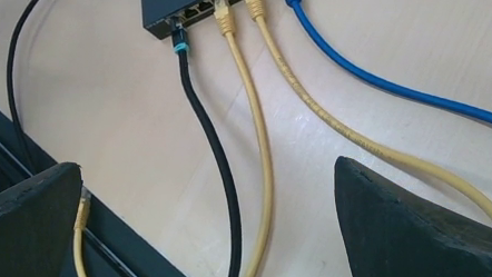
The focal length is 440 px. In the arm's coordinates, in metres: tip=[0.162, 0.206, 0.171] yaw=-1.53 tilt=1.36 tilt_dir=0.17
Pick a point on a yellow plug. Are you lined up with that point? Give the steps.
Yellow plug: pixel (223, 11)
Where the gripper would land if lowered straight down: (340, 238)
Gap right in the picture ≈ -0.065 m
Gap up in the picture ≈ 0.180 m
Picture right, in the arm's axes = (cos(yaw), sin(yaw)) = (cos(-1.53), sin(-1.53)) = (0.041, -0.999)
Picture up, in the arm's axes = (-sin(yaw), cos(yaw)) = (0.999, 0.041)
Move = gap right × picture right + gap up × picture up = -0.065 × (0.041, -0.999) + 0.180 × (0.999, 0.041) = (0.177, 0.072) m
New position = tip + move = (0.162, 0.206) + (0.177, 0.072) = (0.339, 0.278) m
Length of the move = √(0.177² + 0.072²) = 0.191 m
Lined up (within 0.02 m)? 0.191 ≥ 0.02, so no
